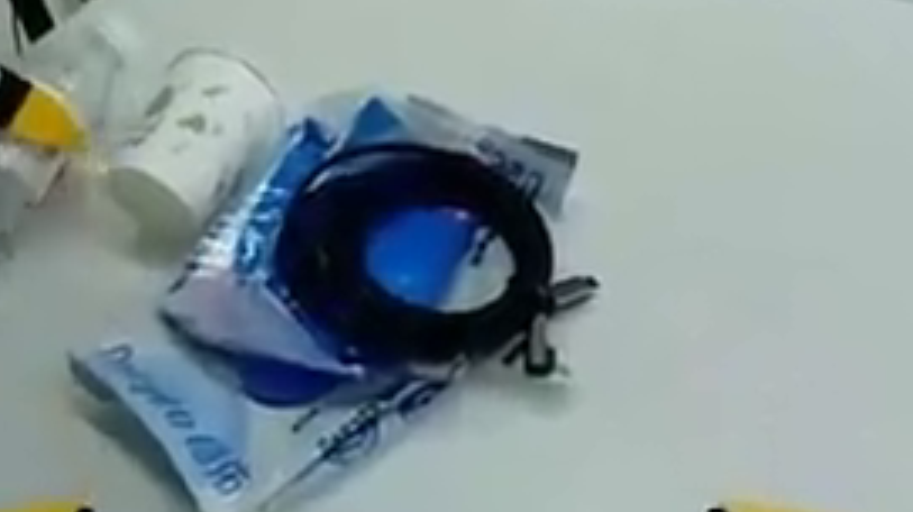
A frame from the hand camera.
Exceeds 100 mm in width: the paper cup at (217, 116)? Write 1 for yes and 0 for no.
0
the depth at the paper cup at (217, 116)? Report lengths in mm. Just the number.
336
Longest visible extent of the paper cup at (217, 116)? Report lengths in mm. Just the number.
92
